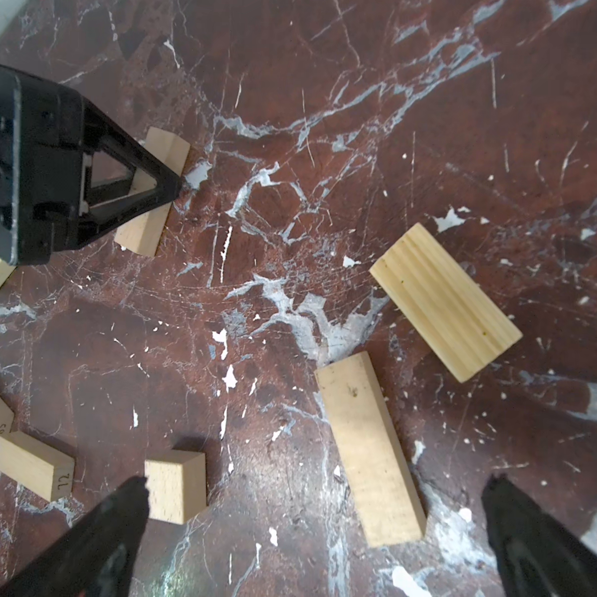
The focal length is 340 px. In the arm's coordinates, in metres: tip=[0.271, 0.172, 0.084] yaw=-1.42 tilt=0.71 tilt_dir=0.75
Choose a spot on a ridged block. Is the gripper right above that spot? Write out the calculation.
Ridged block: pixel (445, 299)
Where the gripper would land: (369, 435)
Error right in the image ≈ 0.034 m
Error up in the image ≈ 0.056 m
Image right, in the arm's axes = (cos(yaw), sin(yaw)) = (cos(-1.42), sin(-1.42)) = (0.150, -0.989)
Image up, in the arm's axes = (-sin(yaw), cos(yaw)) = (0.989, 0.150)
Move = error right × image right + error up × image up = 0.034 × (0.150, -0.989) + 0.056 × (0.989, 0.150) = (0.060, -0.025) m
New position = tip + move = (0.271, 0.172) + (0.060, -0.025) = (0.331, 0.147) m
Length of the move = √(0.060² + (-0.025)²) = 0.065 m
Lined up (within 0.02 m)? 0.065 ≥ 0.02, so no
